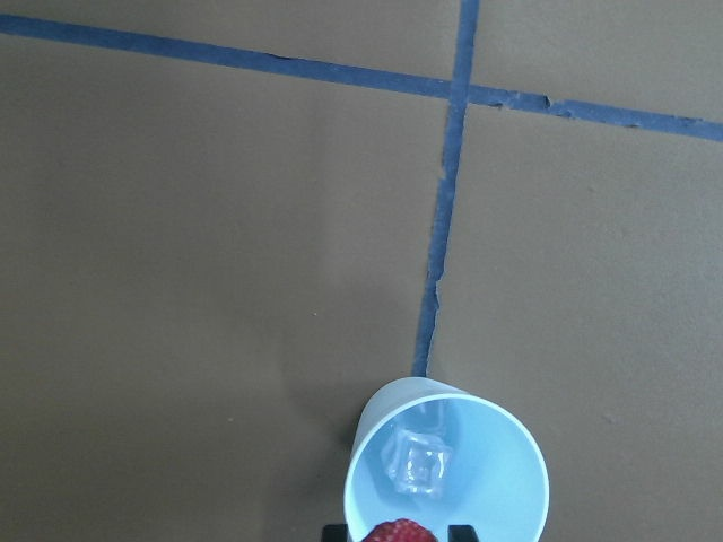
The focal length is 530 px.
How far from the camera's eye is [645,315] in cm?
28.8

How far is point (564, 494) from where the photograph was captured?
0.285 meters

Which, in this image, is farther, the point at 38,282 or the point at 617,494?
the point at 617,494

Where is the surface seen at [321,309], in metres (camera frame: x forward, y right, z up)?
(0.276, -0.021, -0.019)

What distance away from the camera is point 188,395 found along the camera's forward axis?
272mm

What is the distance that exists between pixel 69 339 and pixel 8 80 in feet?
0.442

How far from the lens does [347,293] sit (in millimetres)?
277

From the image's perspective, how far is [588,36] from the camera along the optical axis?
284 mm

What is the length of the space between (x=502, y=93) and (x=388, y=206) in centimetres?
8.6

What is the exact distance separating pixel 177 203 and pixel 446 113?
14.8 cm

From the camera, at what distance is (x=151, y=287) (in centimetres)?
27.0

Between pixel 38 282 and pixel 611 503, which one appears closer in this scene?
pixel 38 282

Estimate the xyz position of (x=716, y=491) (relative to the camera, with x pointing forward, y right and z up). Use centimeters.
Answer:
(29.1, 19.8, -12.2)

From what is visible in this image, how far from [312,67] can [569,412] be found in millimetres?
230

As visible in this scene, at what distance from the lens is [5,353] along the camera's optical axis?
0.871ft

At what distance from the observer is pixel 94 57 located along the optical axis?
0.267 metres

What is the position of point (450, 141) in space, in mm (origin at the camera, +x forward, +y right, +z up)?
(279, 47, 70)

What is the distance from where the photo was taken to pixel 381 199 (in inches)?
10.92

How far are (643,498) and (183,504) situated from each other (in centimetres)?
24.8
